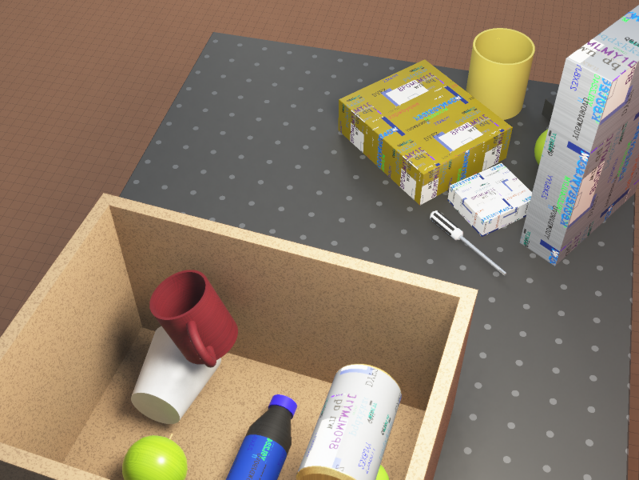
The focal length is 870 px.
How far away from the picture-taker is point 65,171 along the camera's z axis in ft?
7.012

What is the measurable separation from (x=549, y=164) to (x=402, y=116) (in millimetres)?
268

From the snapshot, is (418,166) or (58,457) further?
(418,166)

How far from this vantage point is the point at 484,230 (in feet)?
3.785

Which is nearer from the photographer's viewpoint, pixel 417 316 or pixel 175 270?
pixel 417 316

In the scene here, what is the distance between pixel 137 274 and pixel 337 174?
374 millimetres

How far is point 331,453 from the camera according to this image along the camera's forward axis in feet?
2.411

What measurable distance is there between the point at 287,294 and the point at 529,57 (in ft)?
1.891

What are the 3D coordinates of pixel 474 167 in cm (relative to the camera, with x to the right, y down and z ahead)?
(21.8, -10.2, 122.4)

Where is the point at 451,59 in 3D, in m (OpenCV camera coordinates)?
(0.369, -0.503, 2.423)

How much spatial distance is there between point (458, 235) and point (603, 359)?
242 mm

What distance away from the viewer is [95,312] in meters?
0.932

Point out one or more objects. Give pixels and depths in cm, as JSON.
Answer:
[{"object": "cup", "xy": [168, 381], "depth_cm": 93.0}]

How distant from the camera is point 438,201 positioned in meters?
1.207

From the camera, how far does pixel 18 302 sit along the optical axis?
6.141ft

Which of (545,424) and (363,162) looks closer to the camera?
(545,424)

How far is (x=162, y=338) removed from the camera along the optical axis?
96.2 cm

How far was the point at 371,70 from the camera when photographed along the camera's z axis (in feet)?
4.593
